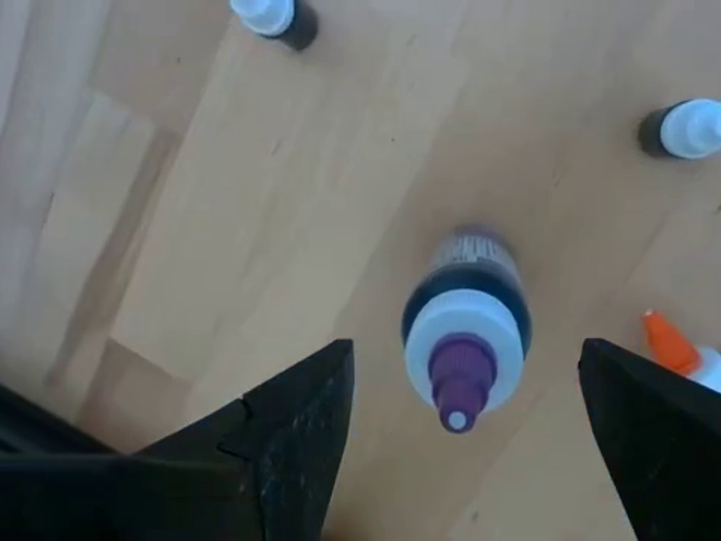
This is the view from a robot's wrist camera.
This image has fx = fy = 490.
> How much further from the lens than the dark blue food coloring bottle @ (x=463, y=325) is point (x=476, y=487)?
about 113 millimetres
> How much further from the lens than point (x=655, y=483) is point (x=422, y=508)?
about 157 millimetres
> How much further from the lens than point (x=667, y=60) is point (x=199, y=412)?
about 80 millimetres
